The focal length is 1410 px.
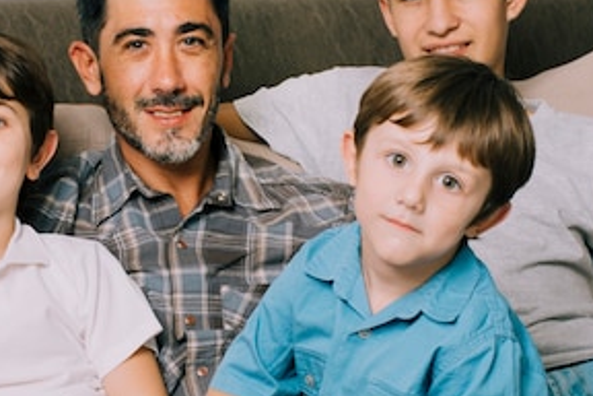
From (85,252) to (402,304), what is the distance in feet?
1.52

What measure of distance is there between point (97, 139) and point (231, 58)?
0.71 ft

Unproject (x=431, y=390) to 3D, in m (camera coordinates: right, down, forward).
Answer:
(0.12, 0.18, 1.30)

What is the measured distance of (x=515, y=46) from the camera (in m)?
2.35

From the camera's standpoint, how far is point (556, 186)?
73.5 inches

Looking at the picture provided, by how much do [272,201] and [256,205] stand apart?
1.1 inches

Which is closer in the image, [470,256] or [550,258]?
[470,256]

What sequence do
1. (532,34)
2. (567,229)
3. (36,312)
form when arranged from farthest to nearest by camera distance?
(532,34) → (567,229) → (36,312)

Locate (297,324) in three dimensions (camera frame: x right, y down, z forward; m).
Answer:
(0.00, 0.13, 1.40)

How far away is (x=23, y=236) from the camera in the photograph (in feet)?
5.27

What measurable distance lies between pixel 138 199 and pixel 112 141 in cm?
10

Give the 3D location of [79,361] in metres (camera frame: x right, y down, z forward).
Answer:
(-0.25, 0.18, 1.58)

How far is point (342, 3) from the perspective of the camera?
2.19 metres

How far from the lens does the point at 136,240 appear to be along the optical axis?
1722 millimetres

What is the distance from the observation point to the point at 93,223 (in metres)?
1.74

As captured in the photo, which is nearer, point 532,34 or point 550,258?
point 550,258

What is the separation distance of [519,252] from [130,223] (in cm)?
49

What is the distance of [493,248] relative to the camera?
180cm

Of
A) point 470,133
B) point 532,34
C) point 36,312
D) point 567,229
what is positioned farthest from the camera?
point 532,34

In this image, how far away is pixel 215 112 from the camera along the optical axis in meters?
1.79

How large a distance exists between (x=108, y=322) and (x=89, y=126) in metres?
0.34

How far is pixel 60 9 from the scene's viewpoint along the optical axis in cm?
193

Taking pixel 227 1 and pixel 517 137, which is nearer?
pixel 517 137
